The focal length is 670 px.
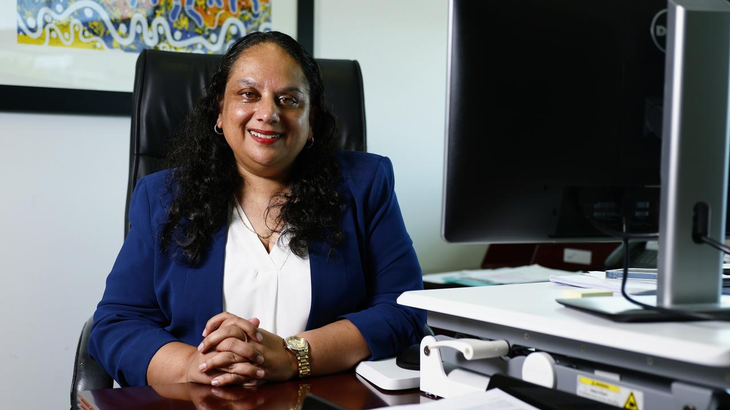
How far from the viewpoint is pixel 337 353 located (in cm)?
112

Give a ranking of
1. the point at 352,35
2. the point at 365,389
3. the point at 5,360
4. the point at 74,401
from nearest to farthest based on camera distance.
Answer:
the point at 365,389, the point at 74,401, the point at 5,360, the point at 352,35

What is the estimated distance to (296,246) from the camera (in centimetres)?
133

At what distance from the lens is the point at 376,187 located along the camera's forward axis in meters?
1.42

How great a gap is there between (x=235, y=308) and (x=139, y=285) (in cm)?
19

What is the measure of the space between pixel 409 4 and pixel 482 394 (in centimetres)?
194

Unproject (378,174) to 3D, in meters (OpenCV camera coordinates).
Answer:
(0.03, -0.07, 1.44)

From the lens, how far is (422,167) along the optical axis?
2.49 metres

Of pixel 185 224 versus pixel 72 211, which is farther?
pixel 72 211

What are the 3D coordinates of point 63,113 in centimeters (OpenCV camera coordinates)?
(-87, -26, 193)

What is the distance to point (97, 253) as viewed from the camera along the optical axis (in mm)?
2008

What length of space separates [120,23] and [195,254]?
1.04 meters

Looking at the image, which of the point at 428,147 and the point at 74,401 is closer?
the point at 74,401

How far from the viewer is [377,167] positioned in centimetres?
145

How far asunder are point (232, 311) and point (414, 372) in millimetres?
473

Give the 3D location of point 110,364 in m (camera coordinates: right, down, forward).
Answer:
(-0.44, 0.28, 1.17)

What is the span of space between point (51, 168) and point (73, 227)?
0.18 meters

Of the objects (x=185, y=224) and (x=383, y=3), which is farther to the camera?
(x=383, y=3)

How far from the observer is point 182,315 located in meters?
1.26

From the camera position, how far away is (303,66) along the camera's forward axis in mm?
1423

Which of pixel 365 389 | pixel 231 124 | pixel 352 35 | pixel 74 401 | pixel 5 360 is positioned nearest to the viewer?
pixel 365 389

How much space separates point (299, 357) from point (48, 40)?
1.35 meters

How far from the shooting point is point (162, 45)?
204 centimetres
